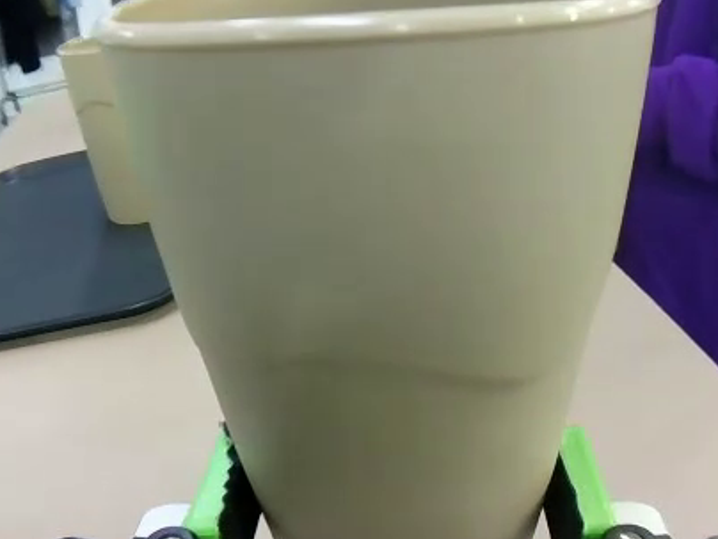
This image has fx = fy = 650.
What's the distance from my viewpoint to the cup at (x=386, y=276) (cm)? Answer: 6.7 centimeters
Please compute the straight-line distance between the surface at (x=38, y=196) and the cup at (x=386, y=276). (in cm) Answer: 63.5 centimeters
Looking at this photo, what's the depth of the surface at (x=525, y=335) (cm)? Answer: 7.7 centimeters
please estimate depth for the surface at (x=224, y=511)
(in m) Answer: 0.108 meters
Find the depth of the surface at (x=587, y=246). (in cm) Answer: 7.3 centimeters
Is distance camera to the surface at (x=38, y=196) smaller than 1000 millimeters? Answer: yes
